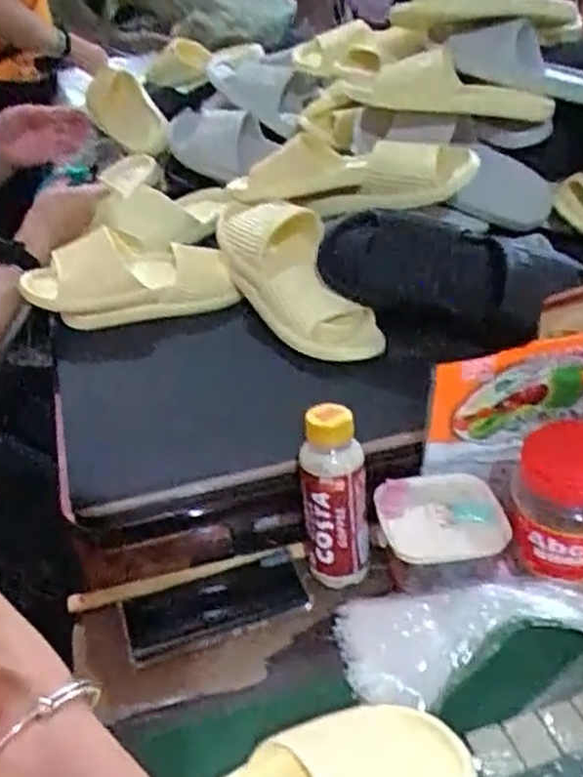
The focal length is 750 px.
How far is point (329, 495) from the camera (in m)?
0.651
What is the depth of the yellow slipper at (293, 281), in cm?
88.5
